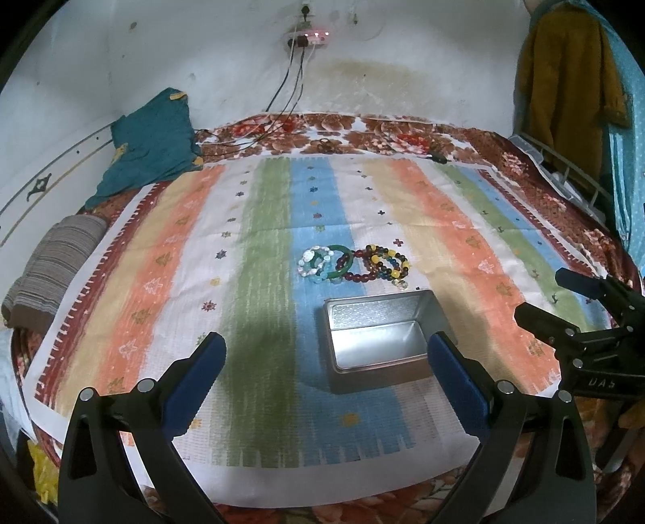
From this vantage point, how far off is the spot at pixel <445, 234> (cm)? Number only.
49.3
From this vantage point, how far off is the striped cloth at <262, 241> (cm)? Number only.
45.8
I'd like the distance from the camera to the teal garment at <148, 141>. Use cm. Number only.
69.6
Between the teal garment at <148, 141> and the floral bedspread at <403, 133>, what's the distance (cm)? Number only.
104.6
Between the empty silver metal tin at <377, 336> and the striped cloth at <262, 241>, what's the distance (cm)? Number only.
27.3
Looking at this photo, what's the depth of the floral bedspread at <403, 133> (cm)? Number only.
90.5
At what distance from the camera does the empty silver metal tin at <377, 336> appear (cm)? Number only.
32.2
What's the straight distance from the spot at pixel <279, 265> over to the spot at pixel <439, 411> (cm)? Number only.
32.9
